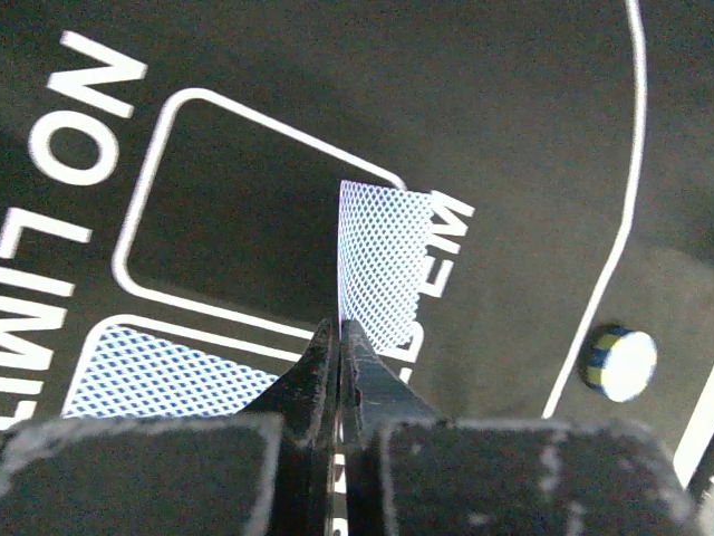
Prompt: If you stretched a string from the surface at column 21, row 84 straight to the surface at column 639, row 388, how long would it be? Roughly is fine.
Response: about 12 in

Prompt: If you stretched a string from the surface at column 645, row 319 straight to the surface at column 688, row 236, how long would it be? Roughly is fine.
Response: about 2 in

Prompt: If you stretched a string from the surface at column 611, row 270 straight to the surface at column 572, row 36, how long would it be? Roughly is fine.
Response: about 5 in

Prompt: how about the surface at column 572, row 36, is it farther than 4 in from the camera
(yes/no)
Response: yes

